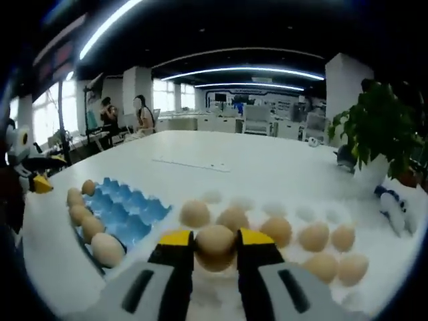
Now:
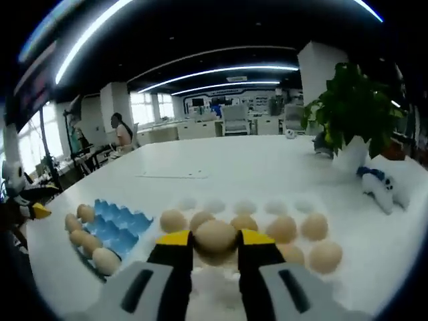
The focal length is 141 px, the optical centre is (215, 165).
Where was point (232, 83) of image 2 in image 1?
[257, 83]
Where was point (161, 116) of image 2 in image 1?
[182, 105]
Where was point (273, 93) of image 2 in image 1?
[296, 100]
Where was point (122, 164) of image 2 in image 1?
[137, 146]
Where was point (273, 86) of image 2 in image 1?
[297, 92]
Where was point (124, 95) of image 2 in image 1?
[147, 80]
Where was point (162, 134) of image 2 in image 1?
[181, 123]
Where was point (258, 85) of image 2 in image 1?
[282, 90]
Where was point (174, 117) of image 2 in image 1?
[195, 109]
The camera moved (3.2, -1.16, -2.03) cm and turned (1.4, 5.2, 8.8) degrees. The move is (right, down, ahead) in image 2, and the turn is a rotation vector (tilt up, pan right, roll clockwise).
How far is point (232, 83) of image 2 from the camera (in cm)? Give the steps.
In image 1: (257, 83)
Lens distortion: too large to triangulate
Estimated depth ~ 539.0 cm
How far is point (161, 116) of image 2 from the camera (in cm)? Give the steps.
In image 1: (182, 105)
Lens distortion: too large to triangulate
Estimated depth ~ 566.9 cm
